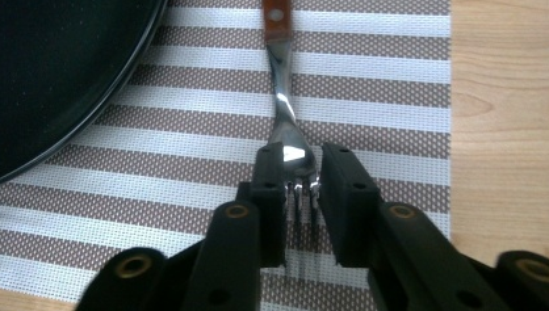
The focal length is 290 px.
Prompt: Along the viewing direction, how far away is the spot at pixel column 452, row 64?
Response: About 5.0 in.

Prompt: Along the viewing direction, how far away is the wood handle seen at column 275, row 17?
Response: About 5.4 in.

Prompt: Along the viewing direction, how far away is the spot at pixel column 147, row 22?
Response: About 4.7 in.

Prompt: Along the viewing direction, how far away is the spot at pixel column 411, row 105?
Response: About 4.9 in.

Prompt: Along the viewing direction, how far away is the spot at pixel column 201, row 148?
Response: About 5.3 in.

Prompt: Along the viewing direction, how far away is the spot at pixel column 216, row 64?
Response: About 5.5 in.

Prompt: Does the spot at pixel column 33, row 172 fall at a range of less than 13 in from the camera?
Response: Yes.

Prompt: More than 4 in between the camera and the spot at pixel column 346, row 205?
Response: No.

